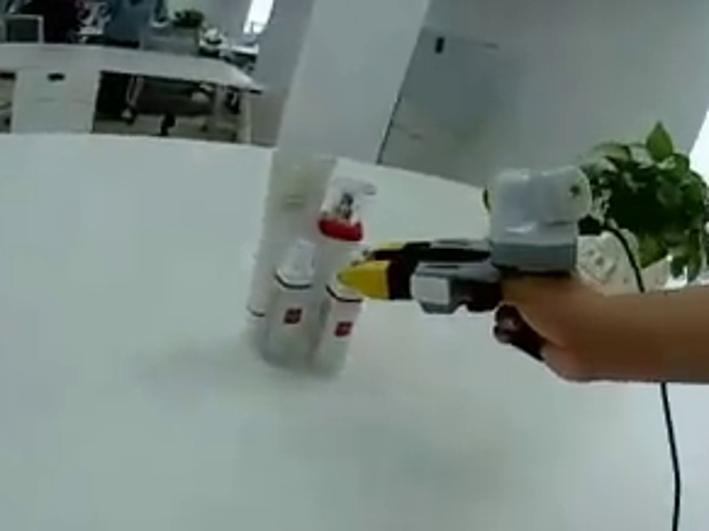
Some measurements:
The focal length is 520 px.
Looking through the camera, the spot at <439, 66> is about 3.49 meters away.
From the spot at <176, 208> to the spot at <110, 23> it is 3.79 meters.
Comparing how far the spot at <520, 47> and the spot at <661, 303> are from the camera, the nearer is the spot at <661, 303>.
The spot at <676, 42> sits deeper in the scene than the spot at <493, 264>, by 1.77 meters.
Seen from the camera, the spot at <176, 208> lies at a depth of 0.72 meters.
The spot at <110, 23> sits 3.51 meters from the camera.
